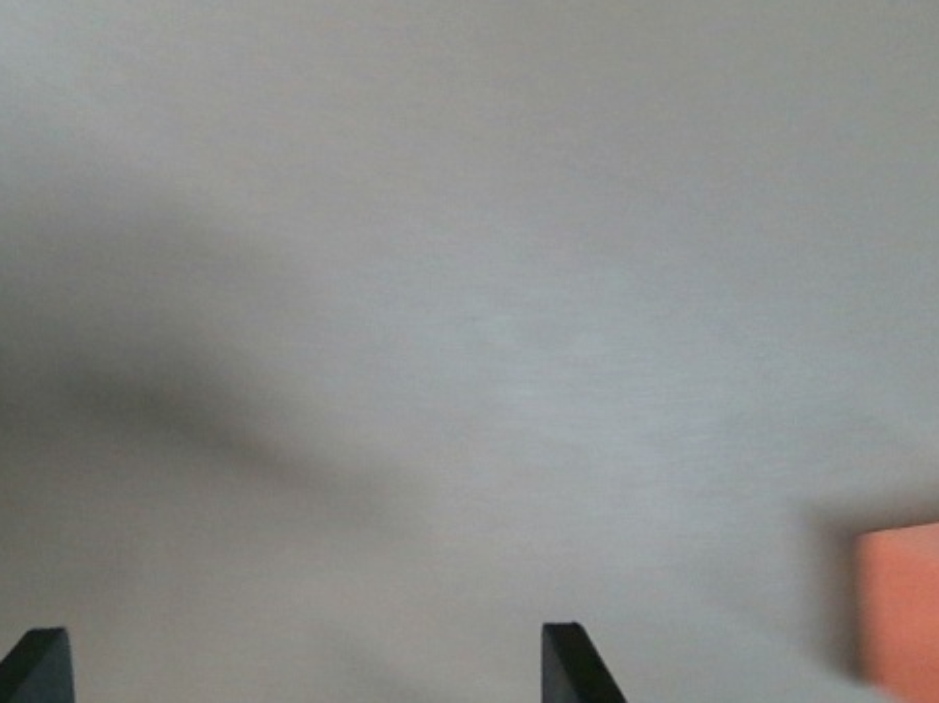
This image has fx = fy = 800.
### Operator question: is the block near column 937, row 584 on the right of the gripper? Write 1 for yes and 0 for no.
1

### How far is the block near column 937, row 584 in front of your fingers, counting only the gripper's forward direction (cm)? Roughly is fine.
8

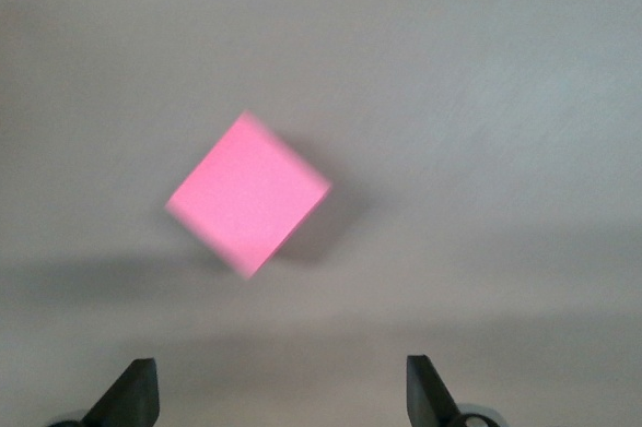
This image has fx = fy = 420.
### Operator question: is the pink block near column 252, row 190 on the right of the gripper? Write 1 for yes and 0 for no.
0

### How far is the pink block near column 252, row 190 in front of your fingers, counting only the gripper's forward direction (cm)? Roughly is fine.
6

